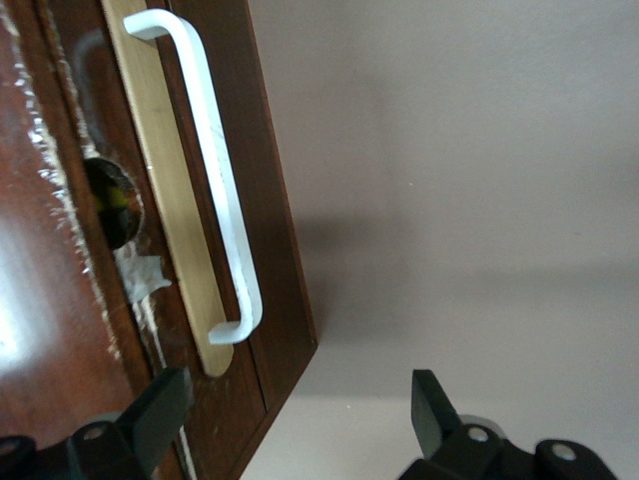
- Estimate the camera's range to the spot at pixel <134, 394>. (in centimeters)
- approx. 16.3 cm
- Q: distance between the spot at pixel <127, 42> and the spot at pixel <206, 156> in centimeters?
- approx. 6.1 cm
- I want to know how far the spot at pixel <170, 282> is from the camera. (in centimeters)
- approx. 18.6 cm
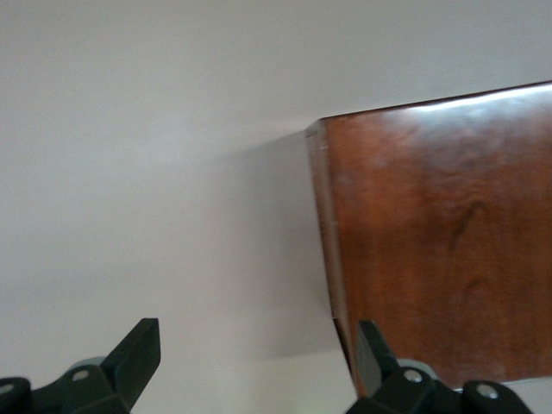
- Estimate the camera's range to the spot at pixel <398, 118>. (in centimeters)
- approx. 34.8 cm
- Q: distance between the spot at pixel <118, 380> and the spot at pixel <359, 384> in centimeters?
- approx. 36.0 cm
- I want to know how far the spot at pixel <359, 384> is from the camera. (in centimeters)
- approx. 40.2 cm
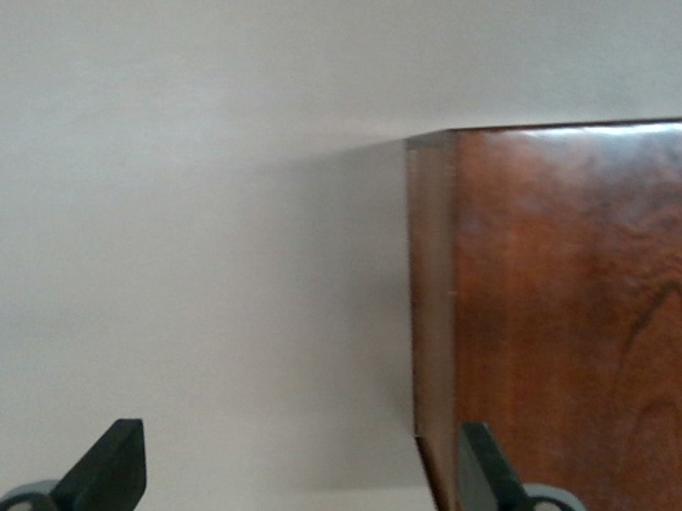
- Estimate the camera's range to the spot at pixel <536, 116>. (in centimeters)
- approx. 56.5 cm
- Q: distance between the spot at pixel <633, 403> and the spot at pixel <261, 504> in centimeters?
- approx. 44.0 cm
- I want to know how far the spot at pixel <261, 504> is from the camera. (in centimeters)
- approx. 64.1 cm
